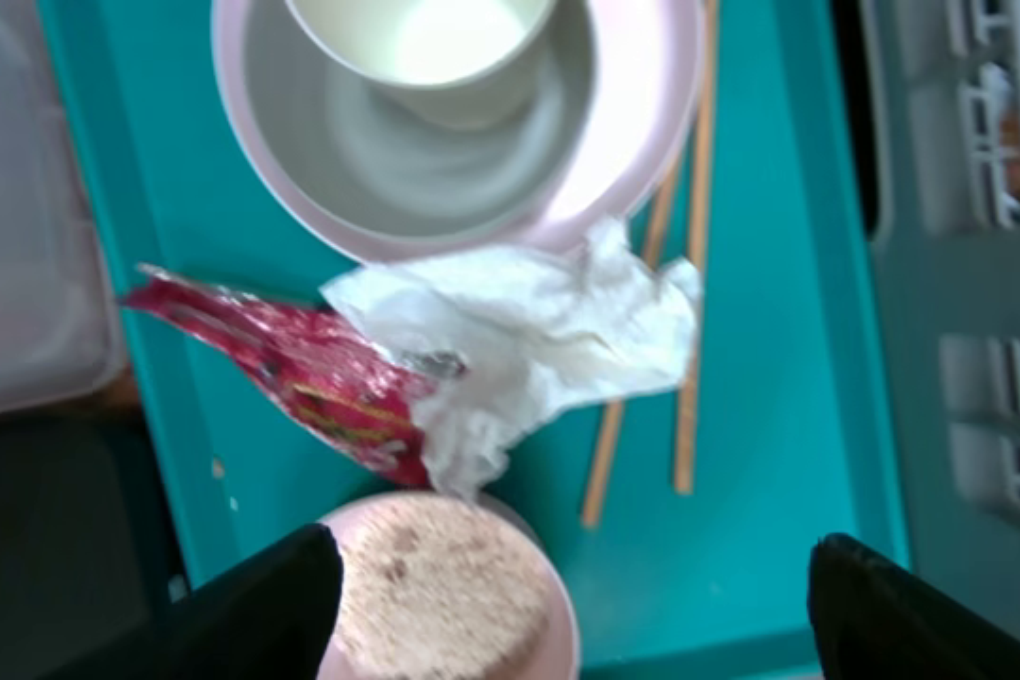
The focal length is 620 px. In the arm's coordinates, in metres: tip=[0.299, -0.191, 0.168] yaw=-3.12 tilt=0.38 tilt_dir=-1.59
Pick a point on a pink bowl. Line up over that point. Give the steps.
Pink bowl: at (565, 629)
Going straight down, the gripper lands at: (568, 407)
Error right in the image ≈ 0.001 m
Error up in the image ≈ -0.092 m
Image right, in the arm's axes = (cos(yaw), sin(yaw)) = (cos(-3.12), sin(-3.12)) = (-1.000, -0.022)
Image up, in the arm's axes = (-sin(yaw), cos(yaw)) = (0.022, -1.000)
Move = error right × image right + error up × image up = 0.001 × (-1.000, -0.022) + (-0.092) × (0.022, -1.000) = (-0.003, 0.092) m
Target = tip + move = (0.299, -0.191) + (-0.003, 0.092) = (0.296, -0.099) m
Distance to move = √((-0.003)² + 0.092²) = 0.092 m
Already lined up (within 0.02 m)? 0.092 ≥ 0.02, so no
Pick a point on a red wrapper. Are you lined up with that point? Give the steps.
Red wrapper: at (335, 384)
Going straight down, the gripper lands at: (568, 407)
Error right in the image ≈ -0.093 m
Error up in the image ≈ 0.004 m
Image right, in the arm's axes = (cos(yaw), sin(yaw)) = (cos(-3.12), sin(-3.12)) = (-1.000, -0.022)
Image up, in the arm's axes = (-sin(yaw), cos(yaw)) = (0.022, -1.000)
Move = error right × image right + error up × image up = -0.093 × (-1.000, -0.022) + 0.004 × (0.022, -1.000) = (0.093, -0.002) m
Target = tip + move = (0.299, -0.191) + (0.093, -0.002) = (0.392, -0.193) m
Distance to move = √(0.093² + (-0.002)²) = 0.093 m
Lined up (within 0.02 m)? 0.093 ≥ 0.02, so no
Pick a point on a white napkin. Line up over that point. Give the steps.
White napkin: at (569, 329)
Going straight down, the gripper lands at: (568, 407)
Error right in the image ≈ 0.001 m
Error up in the image ≈ 0.029 m
Image right, in the arm's axes = (cos(yaw), sin(yaw)) = (cos(-3.12), sin(-3.12)) = (-1.000, -0.022)
Image up, in the arm's axes = (-sin(yaw), cos(yaw)) = (0.022, -1.000)
Move = error right × image right + error up × image up = 0.001 × (-1.000, -0.022) + 0.029 × (0.022, -1.000) = (0.000, -0.029) m
Target = tip + move = (0.299, -0.191) + (0.000, -0.029) = (0.299, -0.220) m
Distance to move = √(0.000² + (-0.029)²) = 0.029 m
Already lined up (within 0.02 m)? 0.029 ≥ 0.02, so no
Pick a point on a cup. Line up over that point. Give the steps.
Cup: at (448, 53)
Going straight down, the gripper lands at: (568, 407)
Error right in the image ≈ -0.033 m
Error up in the image ≈ 0.105 m
Image right, in the arm's axes = (cos(yaw), sin(yaw)) = (cos(-3.12), sin(-3.12)) = (-1.000, -0.022)
Image up, in the arm's axes = (-sin(yaw), cos(yaw)) = (0.022, -1.000)
Move = error right × image right + error up × image up = -0.033 × (-1.000, -0.022) + 0.105 × (0.022, -1.000) = (0.035, -0.104) m
Target = tip + move = (0.299, -0.191) + (0.035, -0.104) = (0.334, -0.295) m
Distance to move = √(0.035² + (-0.104)²) = 0.110 m
Already lined up (within 0.02 m)? 0.110 ≥ 0.02, so no
